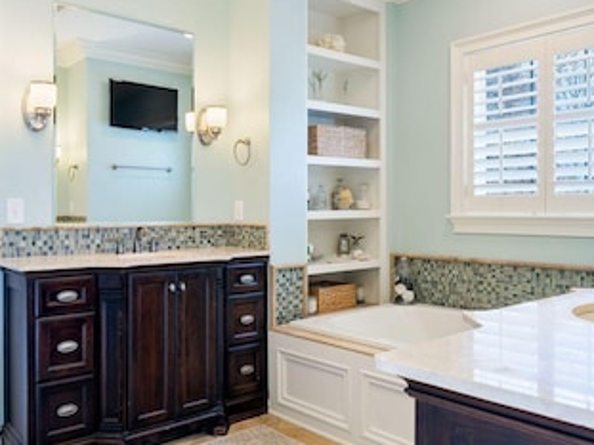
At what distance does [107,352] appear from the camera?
2.64 metres

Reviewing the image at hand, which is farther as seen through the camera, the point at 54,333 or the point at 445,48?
the point at 445,48

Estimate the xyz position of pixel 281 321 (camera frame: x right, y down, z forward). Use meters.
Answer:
(-0.10, 0.60, 3.43)

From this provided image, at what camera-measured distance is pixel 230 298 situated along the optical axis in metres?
3.14

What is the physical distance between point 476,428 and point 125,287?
2.10m

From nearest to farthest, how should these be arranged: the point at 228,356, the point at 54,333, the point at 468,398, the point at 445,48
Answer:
the point at 468,398, the point at 54,333, the point at 228,356, the point at 445,48

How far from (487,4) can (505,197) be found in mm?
1196

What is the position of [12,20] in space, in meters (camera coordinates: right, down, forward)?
(-1.42, -1.01, 2.83)

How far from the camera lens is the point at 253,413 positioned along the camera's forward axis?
325 centimetres

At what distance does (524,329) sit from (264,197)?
91.3 inches

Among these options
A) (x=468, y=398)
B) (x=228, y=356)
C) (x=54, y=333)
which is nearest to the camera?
(x=468, y=398)

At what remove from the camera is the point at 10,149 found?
111 inches

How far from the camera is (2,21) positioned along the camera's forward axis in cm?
280

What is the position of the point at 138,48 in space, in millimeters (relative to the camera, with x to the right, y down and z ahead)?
(-942, -1024, 3382)

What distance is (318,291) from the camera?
3.80 meters

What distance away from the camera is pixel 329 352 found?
299 cm

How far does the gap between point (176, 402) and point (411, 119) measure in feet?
8.00

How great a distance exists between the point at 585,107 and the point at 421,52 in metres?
1.18

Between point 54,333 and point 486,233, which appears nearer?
point 54,333

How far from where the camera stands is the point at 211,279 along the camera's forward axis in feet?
9.89

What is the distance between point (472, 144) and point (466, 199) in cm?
35

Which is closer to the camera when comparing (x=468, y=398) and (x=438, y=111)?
(x=468, y=398)

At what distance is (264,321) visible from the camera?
3324mm
